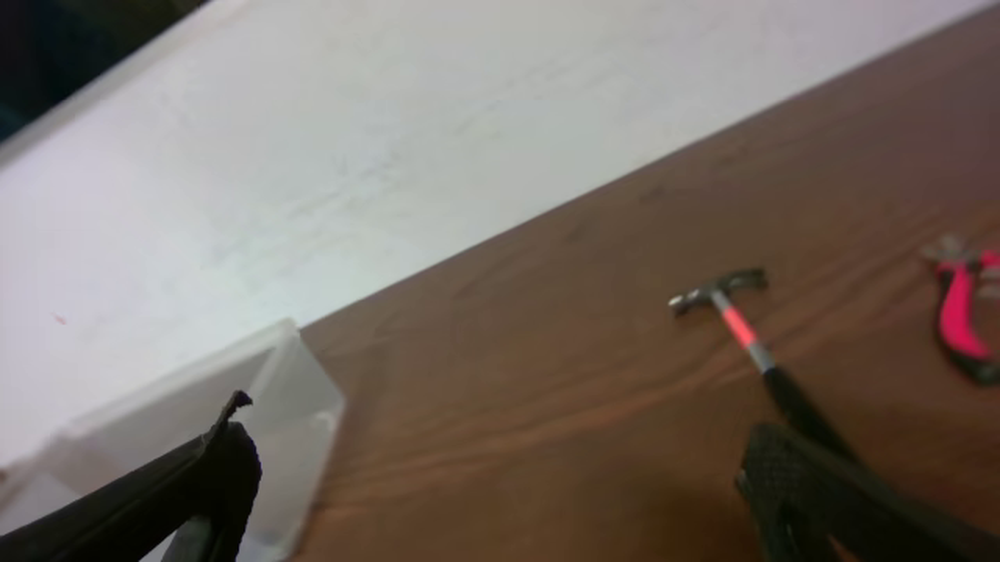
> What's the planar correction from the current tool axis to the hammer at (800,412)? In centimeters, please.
Right: 15.2 centimeters and down: 9.5 centimeters.
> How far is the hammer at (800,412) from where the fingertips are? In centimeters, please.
22.2 centimeters.
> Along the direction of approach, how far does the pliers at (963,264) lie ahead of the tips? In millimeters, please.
182 millimeters.
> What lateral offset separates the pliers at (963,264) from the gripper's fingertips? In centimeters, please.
Right: 25.4 centimeters.
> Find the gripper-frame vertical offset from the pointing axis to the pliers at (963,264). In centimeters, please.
Down: 3.5 centimeters.
